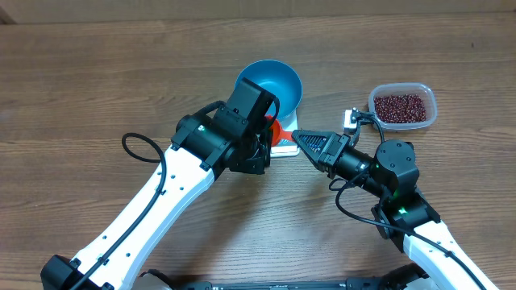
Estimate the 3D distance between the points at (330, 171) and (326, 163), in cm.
2.6
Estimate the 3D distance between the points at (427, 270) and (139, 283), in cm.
43.7
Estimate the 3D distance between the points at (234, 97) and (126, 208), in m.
0.20
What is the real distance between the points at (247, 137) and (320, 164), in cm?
14.9
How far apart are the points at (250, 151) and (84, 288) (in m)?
0.29
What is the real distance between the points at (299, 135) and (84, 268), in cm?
43.0
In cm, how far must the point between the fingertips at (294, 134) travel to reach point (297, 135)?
0.7
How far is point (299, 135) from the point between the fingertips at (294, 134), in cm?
1.2
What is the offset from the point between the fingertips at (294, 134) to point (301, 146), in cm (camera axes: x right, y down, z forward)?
1.2, 2.2, -1.8
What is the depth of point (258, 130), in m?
0.64
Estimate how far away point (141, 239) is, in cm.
41.1
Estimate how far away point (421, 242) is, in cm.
54.0
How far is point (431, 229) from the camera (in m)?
0.55
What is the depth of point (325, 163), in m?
0.63
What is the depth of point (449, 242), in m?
0.53
